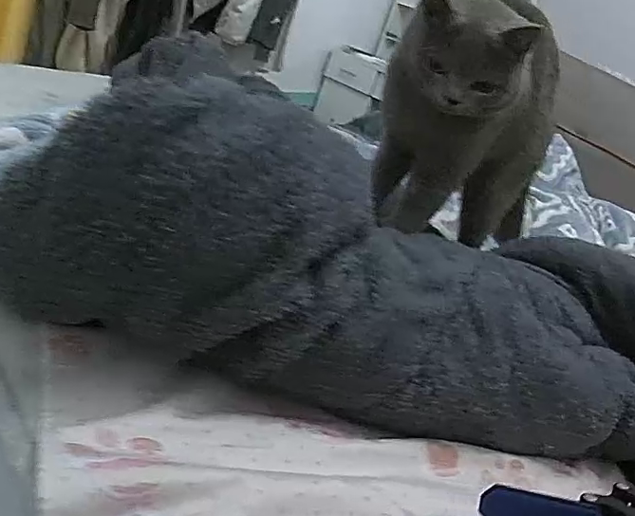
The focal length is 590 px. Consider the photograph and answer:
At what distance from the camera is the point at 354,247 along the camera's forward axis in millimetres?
329

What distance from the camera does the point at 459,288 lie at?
39.9 centimetres

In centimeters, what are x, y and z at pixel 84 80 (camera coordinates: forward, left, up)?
(105.5, 43.1, 36.8)

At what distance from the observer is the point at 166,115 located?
253mm

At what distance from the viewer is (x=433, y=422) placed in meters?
0.367

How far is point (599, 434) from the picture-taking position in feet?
1.440

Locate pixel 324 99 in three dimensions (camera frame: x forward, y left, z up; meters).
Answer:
(2.617, -0.056, 0.725)

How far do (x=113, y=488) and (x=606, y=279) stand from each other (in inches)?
19.74

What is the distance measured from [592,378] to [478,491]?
154mm

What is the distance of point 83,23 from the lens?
61.79 inches

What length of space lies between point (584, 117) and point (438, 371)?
192.4cm

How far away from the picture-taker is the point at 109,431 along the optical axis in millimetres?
258

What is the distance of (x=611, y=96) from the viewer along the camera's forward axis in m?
1.921

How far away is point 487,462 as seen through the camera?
1.286ft

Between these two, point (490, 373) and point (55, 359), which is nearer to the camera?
point (55, 359)

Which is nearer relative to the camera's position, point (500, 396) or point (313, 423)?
point (313, 423)

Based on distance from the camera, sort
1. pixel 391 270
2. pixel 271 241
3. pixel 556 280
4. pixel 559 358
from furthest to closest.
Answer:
1. pixel 556 280
2. pixel 559 358
3. pixel 391 270
4. pixel 271 241

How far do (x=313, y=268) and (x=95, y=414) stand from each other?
0.444 feet

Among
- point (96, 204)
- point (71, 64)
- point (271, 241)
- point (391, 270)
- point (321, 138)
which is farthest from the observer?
point (71, 64)

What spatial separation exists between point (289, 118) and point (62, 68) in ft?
5.374

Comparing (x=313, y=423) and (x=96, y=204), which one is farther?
(x=313, y=423)

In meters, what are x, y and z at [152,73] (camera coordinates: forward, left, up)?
(0.752, 0.209, 0.259)

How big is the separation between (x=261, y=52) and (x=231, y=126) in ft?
6.379
